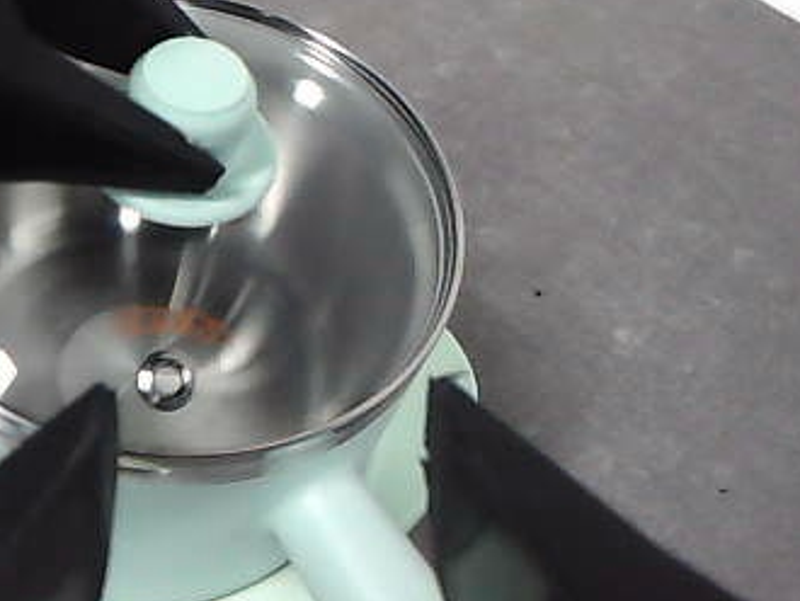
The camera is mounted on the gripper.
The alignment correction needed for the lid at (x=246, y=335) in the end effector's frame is 1 centimeter left and 10 centimeters down.
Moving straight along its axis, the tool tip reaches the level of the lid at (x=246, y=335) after 18 centimeters.
